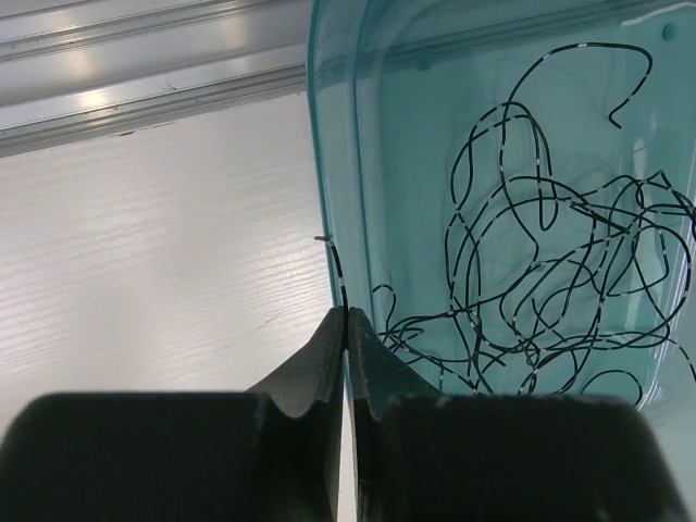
Question: What is the depth value of the spot at x=352, y=39? Use cm. Roughly is fine.
Answer: 20 centimeters.

Question: quick q: the spot at x=124, y=343 under 40 centimeters from the cam? Return a boolean.
Answer: True

Question: Estimate the camera's range to the spot at x=499, y=387. Use cm. Roughly is fine.
Answer: 28 centimeters.

Question: Between the spot at x=352, y=39 and the spot at x=364, y=17, how far is it? Use cm. Roughly is fine.
Answer: 1 centimeter.

